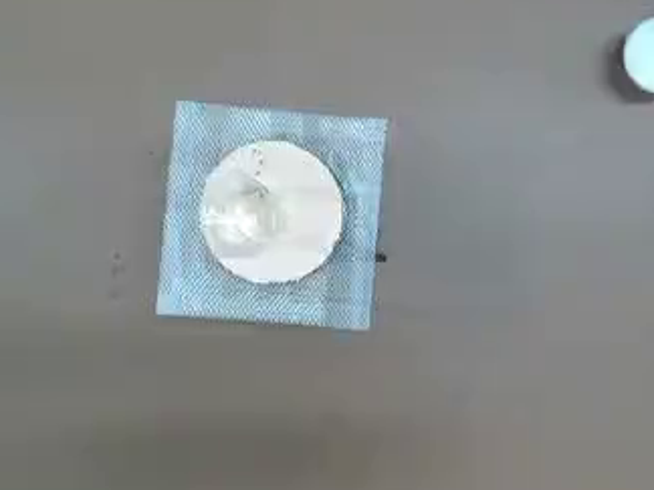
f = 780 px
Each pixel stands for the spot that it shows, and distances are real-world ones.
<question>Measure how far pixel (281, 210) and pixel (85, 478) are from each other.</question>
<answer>0.303 metres.</answer>
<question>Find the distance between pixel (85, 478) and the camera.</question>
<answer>0.618 metres.</answer>
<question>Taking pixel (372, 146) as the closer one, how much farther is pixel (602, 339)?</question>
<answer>0.110 metres.</answer>
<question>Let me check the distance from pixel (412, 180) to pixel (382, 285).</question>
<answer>0.082 metres.</answer>
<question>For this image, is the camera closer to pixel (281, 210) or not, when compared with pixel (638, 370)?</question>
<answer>Yes.</answer>
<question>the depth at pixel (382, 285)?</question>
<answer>0.591 metres.</answer>
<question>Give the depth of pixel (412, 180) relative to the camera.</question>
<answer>0.588 metres.</answer>
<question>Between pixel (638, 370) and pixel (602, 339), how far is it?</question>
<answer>0.037 metres.</answer>
